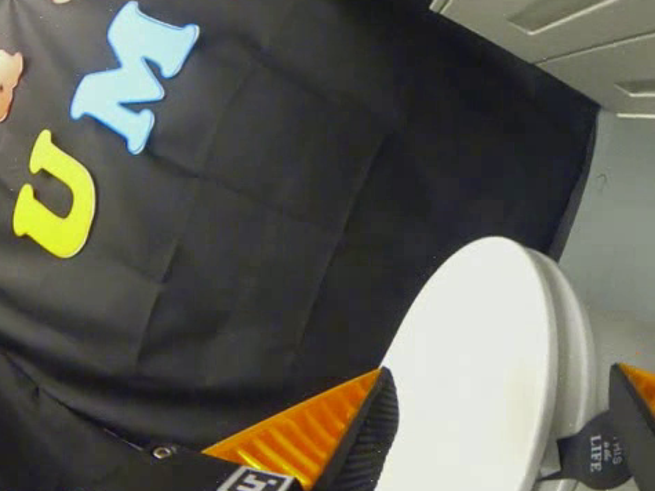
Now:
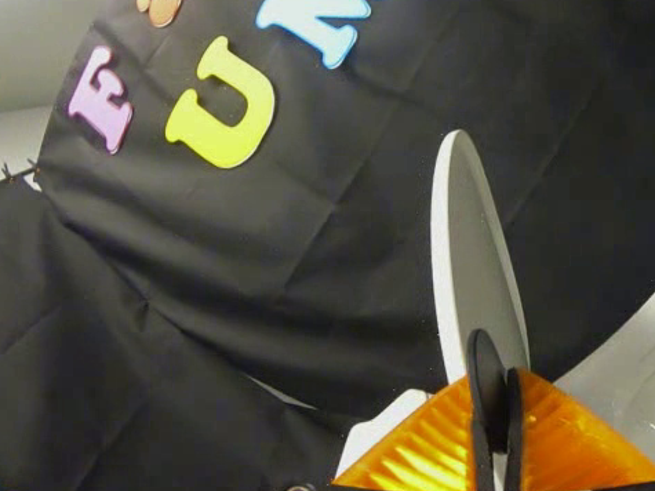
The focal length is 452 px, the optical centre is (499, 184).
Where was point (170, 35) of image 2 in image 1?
[6, 130]
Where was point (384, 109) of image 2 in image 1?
[186, 189]
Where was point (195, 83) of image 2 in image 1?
[29, 177]
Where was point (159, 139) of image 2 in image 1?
[10, 234]
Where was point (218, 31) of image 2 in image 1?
[42, 124]
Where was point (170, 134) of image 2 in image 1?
[17, 228]
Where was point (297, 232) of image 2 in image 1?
[134, 313]
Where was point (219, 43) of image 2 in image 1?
[44, 136]
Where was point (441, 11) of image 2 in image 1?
[228, 85]
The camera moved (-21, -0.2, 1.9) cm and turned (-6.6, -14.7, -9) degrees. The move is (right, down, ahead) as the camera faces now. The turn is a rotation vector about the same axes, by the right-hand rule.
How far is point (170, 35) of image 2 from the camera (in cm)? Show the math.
In image 1: (6, 130)
Lens distortion: too large to triangulate
Estimated depth ≈ 93.7 cm
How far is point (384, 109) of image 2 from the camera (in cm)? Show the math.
In image 1: (186, 189)
Lens distortion: too large to triangulate
Estimated depth ≈ 101.4 cm
